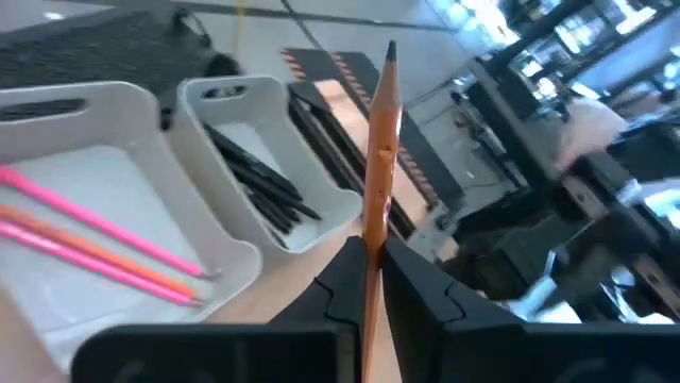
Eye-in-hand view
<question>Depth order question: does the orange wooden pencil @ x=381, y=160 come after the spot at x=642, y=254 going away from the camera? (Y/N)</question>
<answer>N</answer>
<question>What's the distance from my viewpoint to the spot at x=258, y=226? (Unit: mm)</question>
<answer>290</answer>
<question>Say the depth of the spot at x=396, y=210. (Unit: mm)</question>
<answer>542</answer>
